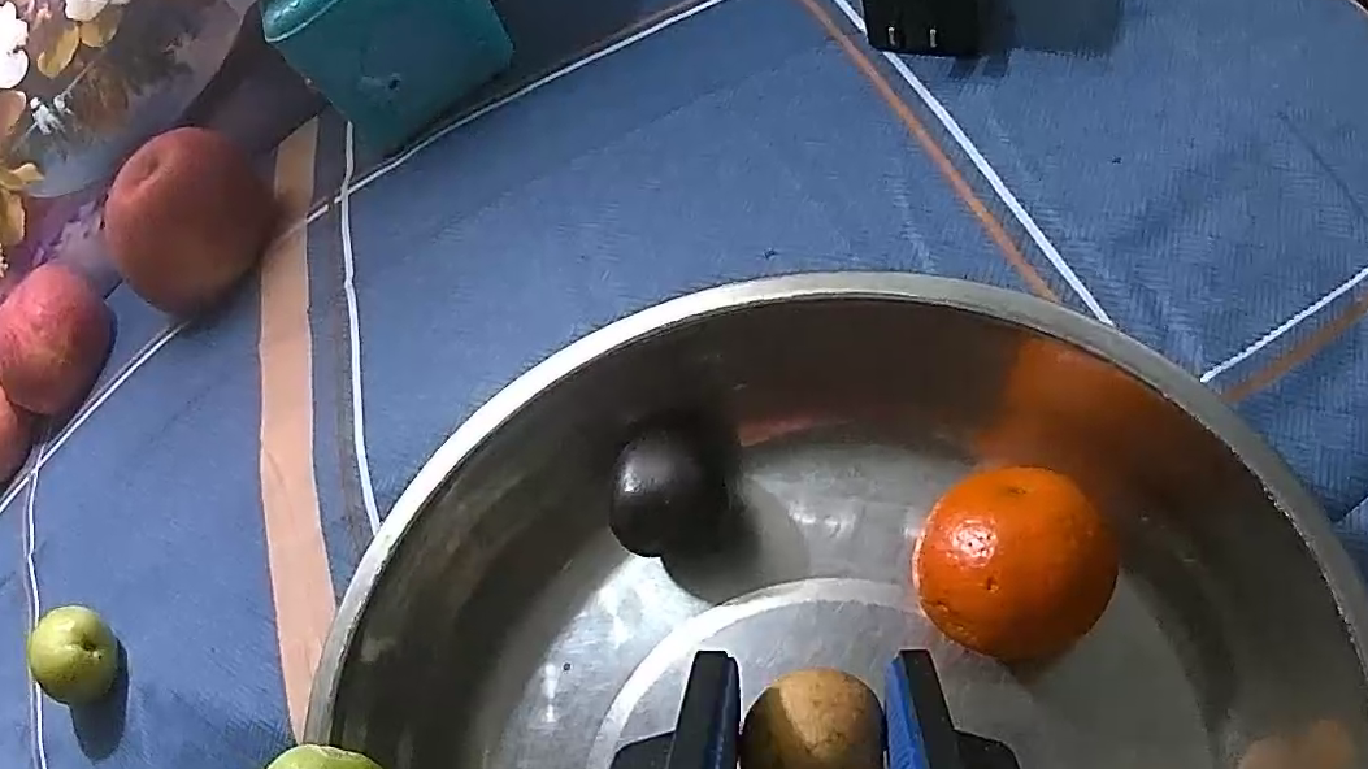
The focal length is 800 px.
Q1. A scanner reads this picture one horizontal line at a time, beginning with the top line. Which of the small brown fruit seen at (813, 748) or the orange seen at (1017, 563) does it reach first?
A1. the orange

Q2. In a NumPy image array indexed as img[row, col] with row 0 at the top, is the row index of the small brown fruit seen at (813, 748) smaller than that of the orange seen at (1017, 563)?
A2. no

